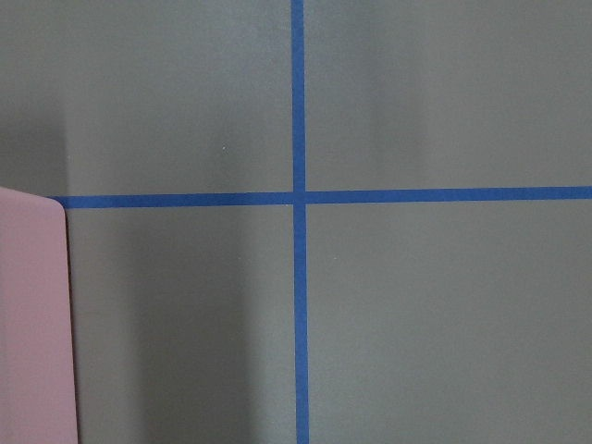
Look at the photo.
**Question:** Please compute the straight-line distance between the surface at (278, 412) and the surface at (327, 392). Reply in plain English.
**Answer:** A string stretched from the surface at (278, 412) to the surface at (327, 392) would measure 4.2 cm.

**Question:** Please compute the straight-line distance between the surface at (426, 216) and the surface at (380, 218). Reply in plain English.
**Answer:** A string stretched from the surface at (426, 216) to the surface at (380, 218) would measure 3.7 cm.

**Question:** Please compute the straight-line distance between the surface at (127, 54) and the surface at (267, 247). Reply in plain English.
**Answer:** A string stretched from the surface at (127, 54) to the surface at (267, 247) would measure 19.3 cm.

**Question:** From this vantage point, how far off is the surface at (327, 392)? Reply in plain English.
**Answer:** In this image, the depth of the surface at (327, 392) is roughly 34.3 cm.

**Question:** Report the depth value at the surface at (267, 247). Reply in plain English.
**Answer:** The surface at (267, 247) sits 34.3 cm from the camera.

